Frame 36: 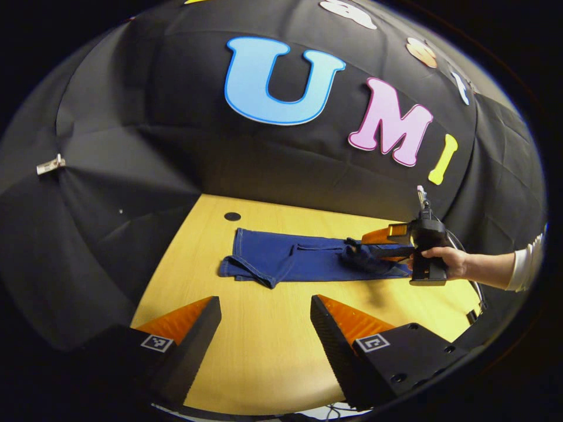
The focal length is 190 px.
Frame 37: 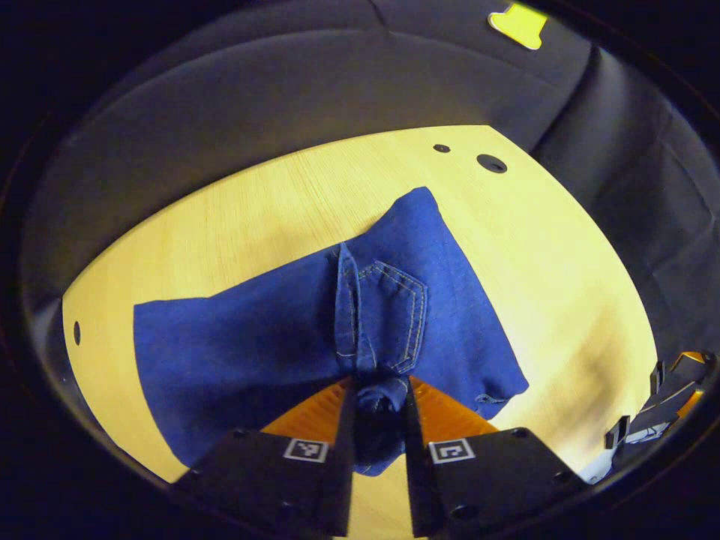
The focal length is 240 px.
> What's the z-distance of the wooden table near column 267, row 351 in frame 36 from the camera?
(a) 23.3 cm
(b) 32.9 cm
(a) 23.3 cm
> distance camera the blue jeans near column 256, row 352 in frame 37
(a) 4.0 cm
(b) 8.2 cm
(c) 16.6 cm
(c) 16.6 cm
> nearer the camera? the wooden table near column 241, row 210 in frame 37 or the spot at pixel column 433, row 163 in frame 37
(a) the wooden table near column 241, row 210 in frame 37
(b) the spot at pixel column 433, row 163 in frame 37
(a) the wooden table near column 241, row 210 in frame 37
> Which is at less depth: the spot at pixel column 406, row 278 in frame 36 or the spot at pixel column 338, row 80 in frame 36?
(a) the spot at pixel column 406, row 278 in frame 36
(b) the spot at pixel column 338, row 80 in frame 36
(b) the spot at pixel column 338, row 80 in frame 36
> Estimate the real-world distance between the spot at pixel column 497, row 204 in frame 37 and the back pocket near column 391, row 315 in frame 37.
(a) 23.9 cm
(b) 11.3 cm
(a) 23.9 cm
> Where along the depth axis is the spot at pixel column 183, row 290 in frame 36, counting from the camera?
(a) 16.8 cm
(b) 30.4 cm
(b) 30.4 cm
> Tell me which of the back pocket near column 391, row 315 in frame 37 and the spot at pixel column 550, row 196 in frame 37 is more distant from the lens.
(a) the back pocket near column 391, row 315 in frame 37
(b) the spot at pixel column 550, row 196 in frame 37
(b) the spot at pixel column 550, row 196 in frame 37
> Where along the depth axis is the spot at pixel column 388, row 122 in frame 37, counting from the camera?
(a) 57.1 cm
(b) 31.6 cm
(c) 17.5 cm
(b) 31.6 cm
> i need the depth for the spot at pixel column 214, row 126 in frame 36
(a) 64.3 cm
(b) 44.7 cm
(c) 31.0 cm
(b) 44.7 cm
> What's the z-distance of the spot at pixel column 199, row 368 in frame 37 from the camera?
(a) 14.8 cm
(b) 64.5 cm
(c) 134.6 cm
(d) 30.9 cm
(a) 14.8 cm
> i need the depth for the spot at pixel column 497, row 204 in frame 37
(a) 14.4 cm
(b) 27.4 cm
(b) 27.4 cm
